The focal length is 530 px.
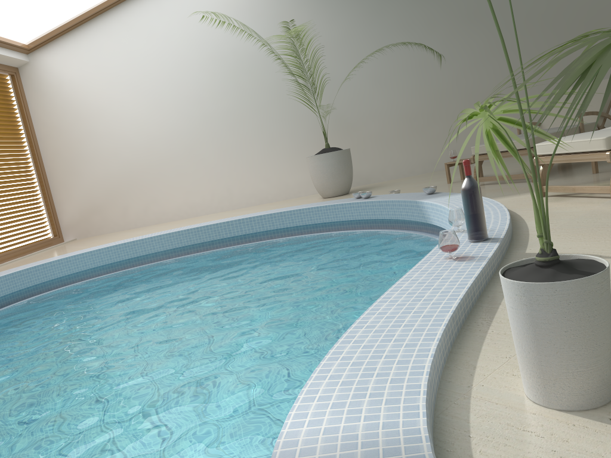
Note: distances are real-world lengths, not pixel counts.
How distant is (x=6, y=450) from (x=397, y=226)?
4.12 metres

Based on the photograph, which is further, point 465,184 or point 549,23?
point 549,23

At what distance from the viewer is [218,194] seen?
8.91 metres

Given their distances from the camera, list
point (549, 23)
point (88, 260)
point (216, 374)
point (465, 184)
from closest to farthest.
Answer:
point (216, 374) < point (465, 184) < point (88, 260) < point (549, 23)

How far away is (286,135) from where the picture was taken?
28.4 feet

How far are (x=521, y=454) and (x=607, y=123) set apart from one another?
28.1 ft

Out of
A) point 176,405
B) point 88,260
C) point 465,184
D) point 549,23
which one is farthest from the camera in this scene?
point 549,23

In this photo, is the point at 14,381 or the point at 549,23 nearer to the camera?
the point at 14,381

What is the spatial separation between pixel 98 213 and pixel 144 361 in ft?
22.2

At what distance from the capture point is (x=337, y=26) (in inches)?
328

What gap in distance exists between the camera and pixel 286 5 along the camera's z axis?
328 inches

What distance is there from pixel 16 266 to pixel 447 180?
18.4 ft

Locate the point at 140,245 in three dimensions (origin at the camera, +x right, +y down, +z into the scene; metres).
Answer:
(-2.01, 0.21, 6.44)

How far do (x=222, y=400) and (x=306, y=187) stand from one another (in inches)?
262

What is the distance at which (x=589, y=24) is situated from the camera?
8.05 meters

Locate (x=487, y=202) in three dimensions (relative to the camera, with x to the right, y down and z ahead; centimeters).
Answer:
(138, -20, 401)

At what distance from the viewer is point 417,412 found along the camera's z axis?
123cm

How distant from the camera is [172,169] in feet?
29.2

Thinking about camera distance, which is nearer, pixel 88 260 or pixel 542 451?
pixel 542 451

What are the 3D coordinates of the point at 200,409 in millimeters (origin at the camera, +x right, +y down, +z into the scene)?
(-444, 766, 2246)

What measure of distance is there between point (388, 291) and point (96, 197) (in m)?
7.94

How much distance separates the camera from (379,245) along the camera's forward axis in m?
4.91

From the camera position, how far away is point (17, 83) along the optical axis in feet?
28.7
